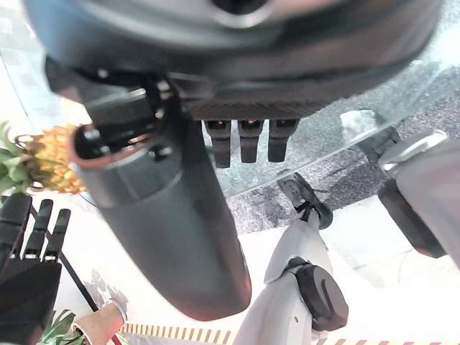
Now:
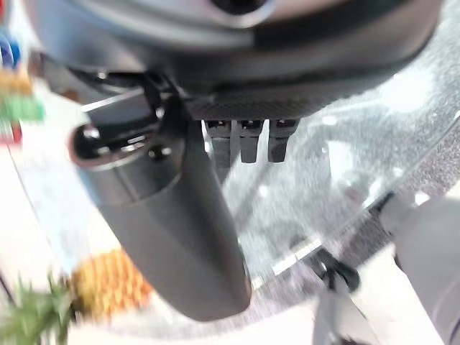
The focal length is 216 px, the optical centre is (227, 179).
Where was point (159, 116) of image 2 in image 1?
on the gripper
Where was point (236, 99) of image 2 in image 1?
on the gripper
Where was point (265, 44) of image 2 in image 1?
on the gripper
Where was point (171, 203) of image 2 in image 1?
on the gripper
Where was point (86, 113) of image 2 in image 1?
on the gripper
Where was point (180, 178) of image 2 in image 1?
on the gripper
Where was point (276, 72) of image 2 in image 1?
on the gripper
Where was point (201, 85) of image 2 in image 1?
on the gripper
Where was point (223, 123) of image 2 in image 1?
on the gripper
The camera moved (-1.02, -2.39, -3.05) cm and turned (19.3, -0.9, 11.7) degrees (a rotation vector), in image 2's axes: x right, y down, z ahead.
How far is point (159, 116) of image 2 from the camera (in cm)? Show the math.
In image 1: it moves with the camera, so can't triangulate
Depth ≈ 5.8 cm
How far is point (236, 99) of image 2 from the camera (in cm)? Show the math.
In image 1: it moves with the camera, so can't triangulate
Depth ≈ 6.3 cm
